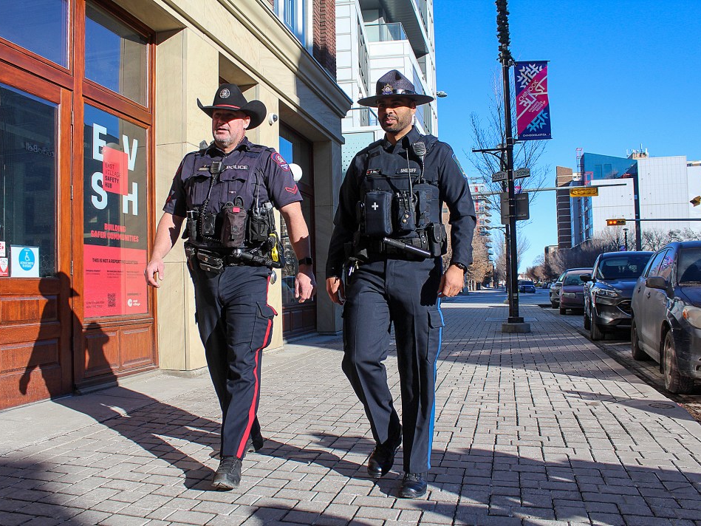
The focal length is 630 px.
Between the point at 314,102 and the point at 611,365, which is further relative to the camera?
the point at 314,102

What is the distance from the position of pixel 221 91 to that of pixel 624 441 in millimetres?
3595

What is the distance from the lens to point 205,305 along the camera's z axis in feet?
12.2

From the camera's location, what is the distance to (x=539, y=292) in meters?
80.4

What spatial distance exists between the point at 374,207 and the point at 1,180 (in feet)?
11.9

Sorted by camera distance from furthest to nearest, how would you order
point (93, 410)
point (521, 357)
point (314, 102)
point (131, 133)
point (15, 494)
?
1. point (314, 102)
2. point (521, 357)
3. point (131, 133)
4. point (93, 410)
5. point (15, 494)

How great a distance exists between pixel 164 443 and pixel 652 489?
3075mm

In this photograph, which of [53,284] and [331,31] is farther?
[331,31]

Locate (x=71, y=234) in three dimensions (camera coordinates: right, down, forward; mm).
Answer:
(-2673, -273, 5987)

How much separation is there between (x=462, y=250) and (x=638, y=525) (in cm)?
155

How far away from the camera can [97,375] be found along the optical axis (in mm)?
6299

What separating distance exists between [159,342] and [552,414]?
177 inches

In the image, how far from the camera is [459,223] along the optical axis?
3526 millimetres

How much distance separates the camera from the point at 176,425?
16.2ft

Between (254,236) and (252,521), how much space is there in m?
1.54

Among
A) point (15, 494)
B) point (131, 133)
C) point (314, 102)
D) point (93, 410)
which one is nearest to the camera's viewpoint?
point (15, 494)

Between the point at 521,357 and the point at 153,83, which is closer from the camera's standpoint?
the point at 153,83

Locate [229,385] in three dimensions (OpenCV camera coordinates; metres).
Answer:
(-0.69, 0.69, 3.56)

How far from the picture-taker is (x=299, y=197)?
4001 mm

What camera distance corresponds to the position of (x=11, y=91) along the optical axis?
17.8ft

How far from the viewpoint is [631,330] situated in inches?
352

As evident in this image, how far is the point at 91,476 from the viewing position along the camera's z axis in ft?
12.0

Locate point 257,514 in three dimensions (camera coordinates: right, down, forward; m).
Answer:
(-0.45, 1.22, 3.05)
